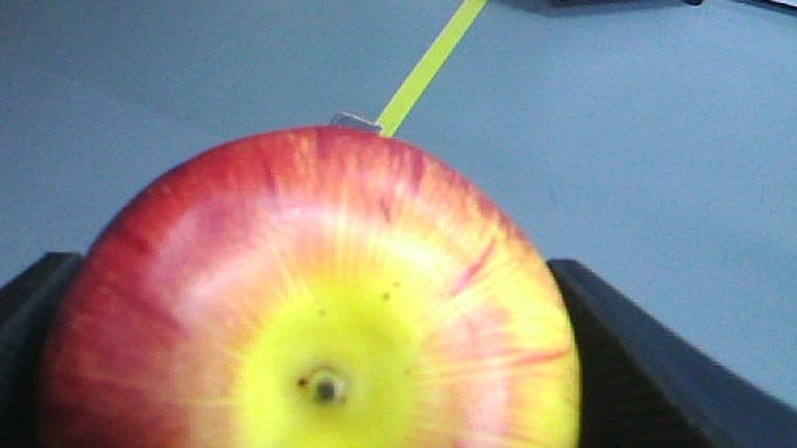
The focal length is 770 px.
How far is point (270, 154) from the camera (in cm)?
10.7
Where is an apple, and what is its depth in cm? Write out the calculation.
Location: (308, 330)
Edges: (53, 322), (568, 322)
Apparent span = 568 − 53 = 515 px
Actual span ≈ 6.7 cm
Distance = focal length × actual span ÷ apparent span = 770 × 6.7 ÷ 515 = 10.0 cm
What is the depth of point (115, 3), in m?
2.16
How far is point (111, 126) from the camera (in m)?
1.80
